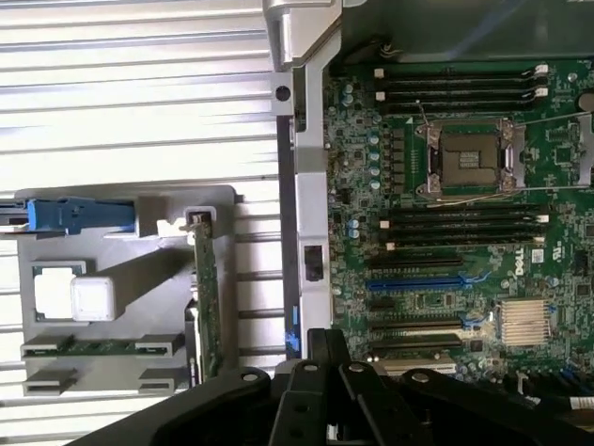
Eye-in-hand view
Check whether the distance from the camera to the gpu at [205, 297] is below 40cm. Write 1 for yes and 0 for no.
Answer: 1
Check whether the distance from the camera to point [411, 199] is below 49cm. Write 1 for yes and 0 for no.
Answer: 1
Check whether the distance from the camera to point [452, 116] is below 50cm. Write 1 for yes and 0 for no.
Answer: 1
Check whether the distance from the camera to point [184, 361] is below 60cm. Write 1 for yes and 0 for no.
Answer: 1
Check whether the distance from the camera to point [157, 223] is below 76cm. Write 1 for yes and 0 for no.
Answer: 1
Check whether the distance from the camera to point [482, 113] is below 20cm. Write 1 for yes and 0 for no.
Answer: 0
